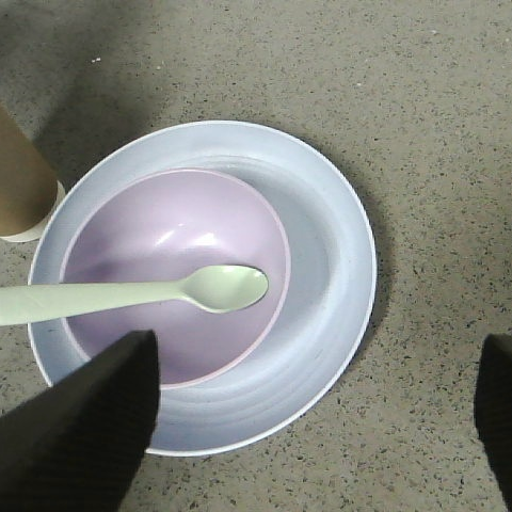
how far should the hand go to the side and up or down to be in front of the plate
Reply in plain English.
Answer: 5.8 centimetres to the left and 13.7 centimetres down should do it.
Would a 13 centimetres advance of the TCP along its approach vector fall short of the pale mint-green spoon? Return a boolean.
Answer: True
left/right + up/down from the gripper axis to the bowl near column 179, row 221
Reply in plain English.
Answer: To center the bowl near column 179, row 221 on the tool axis, the gripper moves 9.5 centimetres to the left and 4.7 centimetres down.
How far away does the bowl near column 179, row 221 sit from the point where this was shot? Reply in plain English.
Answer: Close to 36.1 centimetres.
